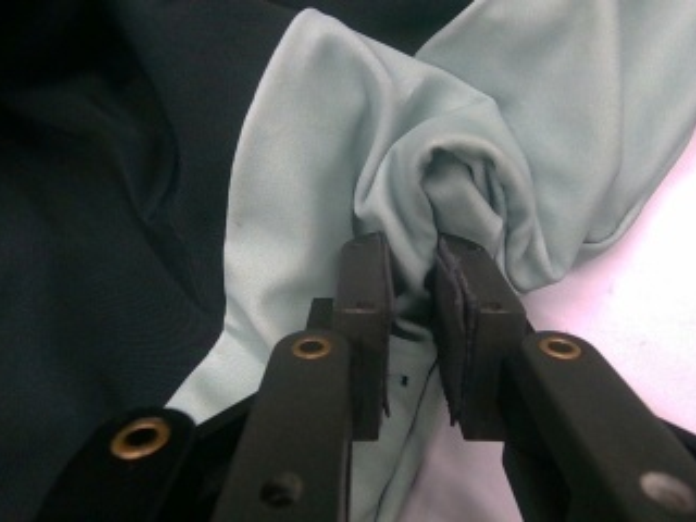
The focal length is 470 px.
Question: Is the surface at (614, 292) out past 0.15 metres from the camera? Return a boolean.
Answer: false

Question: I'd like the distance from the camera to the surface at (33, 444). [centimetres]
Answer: around 11.0 centimetres

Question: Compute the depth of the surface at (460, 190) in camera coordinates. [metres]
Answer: around 0.088 metres

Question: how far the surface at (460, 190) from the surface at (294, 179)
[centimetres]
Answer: around 3.2 centimetres

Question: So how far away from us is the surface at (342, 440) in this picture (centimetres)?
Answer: around 5.3 centimetres

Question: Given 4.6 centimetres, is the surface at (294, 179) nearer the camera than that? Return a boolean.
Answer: false

